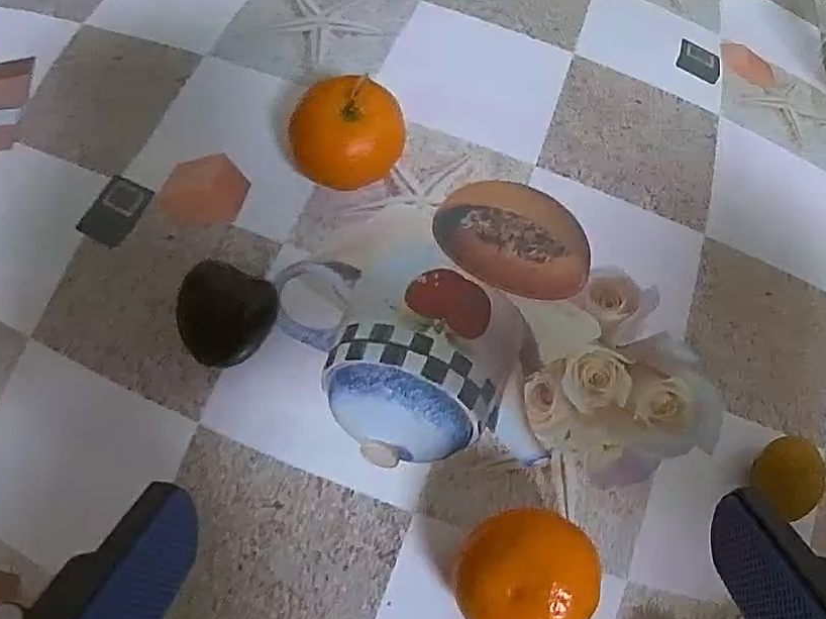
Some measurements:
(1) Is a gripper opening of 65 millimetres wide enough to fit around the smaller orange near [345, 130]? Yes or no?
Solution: Yes.
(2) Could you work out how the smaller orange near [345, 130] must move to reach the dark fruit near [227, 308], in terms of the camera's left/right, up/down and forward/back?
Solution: Left by 28 millimetres, down by 53 millimetres and back by 20 millimetres.
